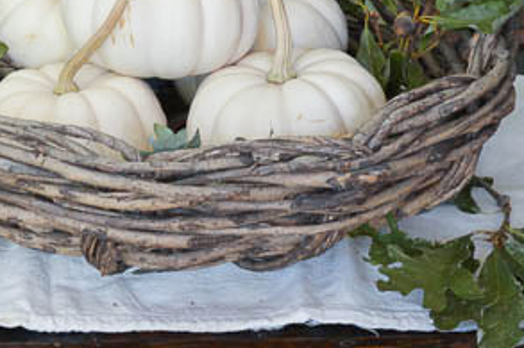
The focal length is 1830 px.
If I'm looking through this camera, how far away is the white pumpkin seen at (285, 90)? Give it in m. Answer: 1.130 metres
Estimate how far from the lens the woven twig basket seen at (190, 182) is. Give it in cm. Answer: 104.3 centimetres
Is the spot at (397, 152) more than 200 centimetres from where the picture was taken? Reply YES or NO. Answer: NO
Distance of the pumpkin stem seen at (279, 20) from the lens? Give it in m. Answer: 1.139 metres
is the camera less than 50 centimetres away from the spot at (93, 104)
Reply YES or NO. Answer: NO
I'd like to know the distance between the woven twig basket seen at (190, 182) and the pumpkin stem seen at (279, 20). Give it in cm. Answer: 14.7 centimetres
